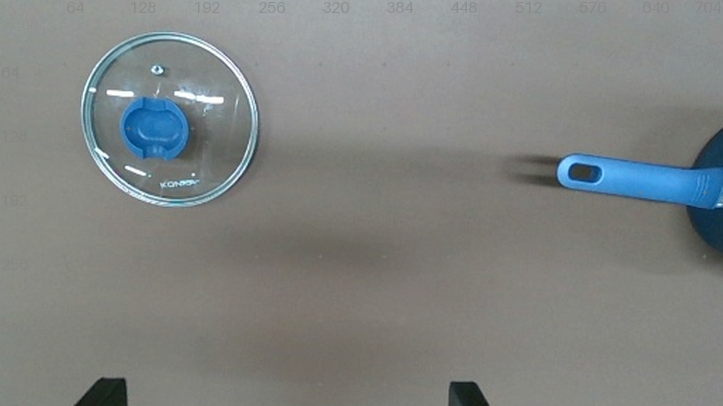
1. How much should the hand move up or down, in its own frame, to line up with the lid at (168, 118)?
9.4 cm up.
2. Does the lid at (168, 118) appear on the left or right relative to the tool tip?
Left.
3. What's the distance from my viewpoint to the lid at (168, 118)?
Approximately 49.1 cm.
